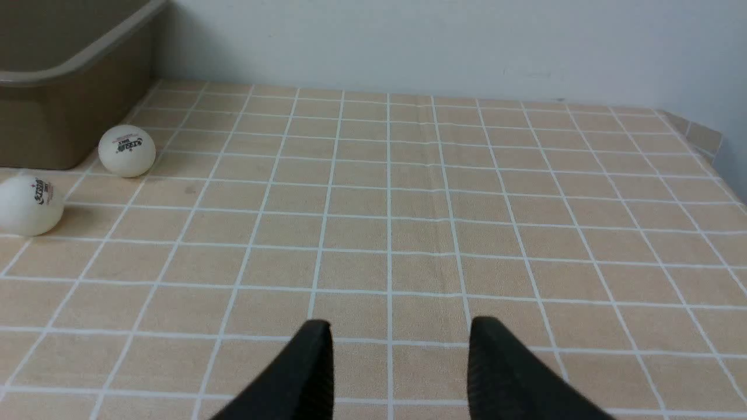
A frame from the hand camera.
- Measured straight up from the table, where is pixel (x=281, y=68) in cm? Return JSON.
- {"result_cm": 1.8}
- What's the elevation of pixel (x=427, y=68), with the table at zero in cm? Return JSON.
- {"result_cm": 2.9}
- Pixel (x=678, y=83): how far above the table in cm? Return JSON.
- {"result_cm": 3.0}
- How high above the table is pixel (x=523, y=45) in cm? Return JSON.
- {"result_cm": 5.9}
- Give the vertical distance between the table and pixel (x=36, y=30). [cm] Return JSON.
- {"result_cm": 5.0}
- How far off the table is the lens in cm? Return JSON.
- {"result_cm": 24.0}
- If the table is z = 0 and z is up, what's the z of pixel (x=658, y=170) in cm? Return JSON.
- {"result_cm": 0.0}
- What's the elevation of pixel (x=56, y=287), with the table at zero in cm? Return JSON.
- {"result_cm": 0.0}
